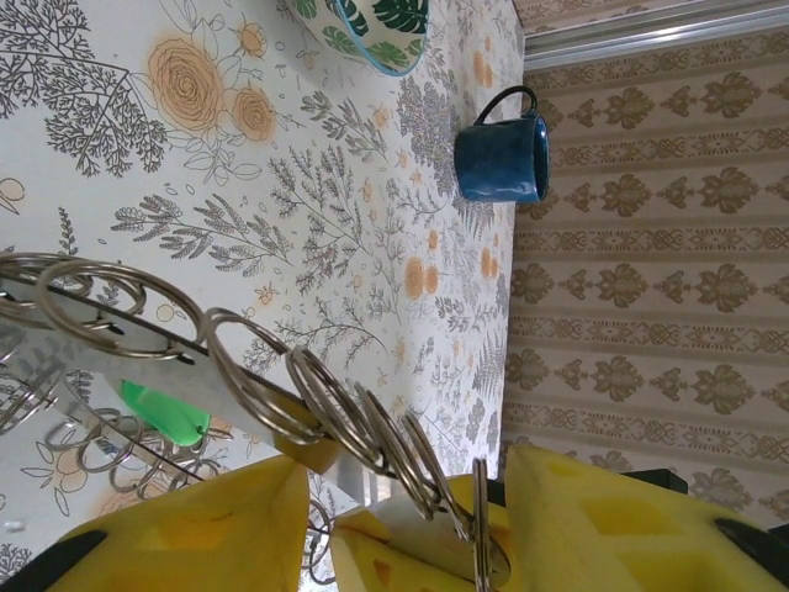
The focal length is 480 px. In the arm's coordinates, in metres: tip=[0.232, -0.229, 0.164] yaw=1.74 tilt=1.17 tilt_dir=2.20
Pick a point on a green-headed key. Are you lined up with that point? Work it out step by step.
Green-headed key: at (168, 412)
Going straight down, the gripper lands at: (3, 398)
Gap right in the image ≈ 0.058 m
Gap up in the image ≈ -0.019 m
Image right, in the arm's axes = (cos(yaw), sin(yaw)) = (cos(1.74), sin(1.74)) = (-0.168, 0.986)
Image up, in the arm's axes = (-sin(yaw), cos(yaw)) = (-0.986, -0.168)
Move = gap right · image right + gap up · image up = 0.058 · (-0.168, 0.986) + (-0.019) · (-0.986, -0.168) = (0.009, 0.060) m
New position = tip + move = (0.232, -0.229) + (0.009, 0.060) = (0.241, -0.169) m
Length of the move = √(0.009² + 0.060²) = 0.061 m
Lined up (within 0.02 m)? 0.061 ≥ 0.02, so no
